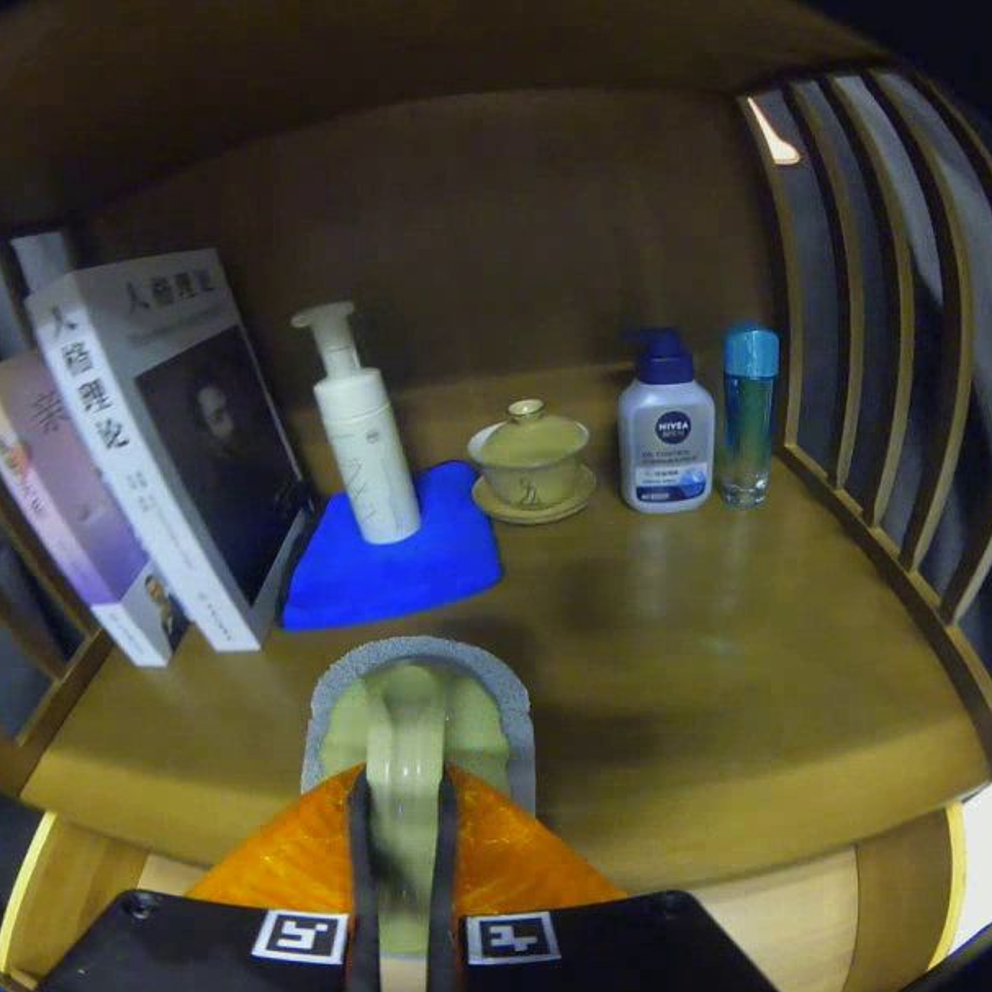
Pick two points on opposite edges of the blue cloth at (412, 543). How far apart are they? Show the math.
Physical size ≈ 13.0 cm
Edges: (290, 581), (487, 520)
Size in the image = √((487 - 290)² + (581 - 520)²) = 206 px
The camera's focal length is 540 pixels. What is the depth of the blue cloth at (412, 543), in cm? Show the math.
Depth = focal length × physical size / size in the image = 540 × 13.0 / 206 = 34.1 cm
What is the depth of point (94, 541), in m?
0.269
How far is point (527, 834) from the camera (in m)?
0.096
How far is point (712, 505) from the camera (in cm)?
33.3
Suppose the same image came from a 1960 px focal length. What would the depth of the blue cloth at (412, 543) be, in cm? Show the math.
Depth = focal length × physical size / size in the image = 1960 × 13.0 / 206 = 123.7 cm
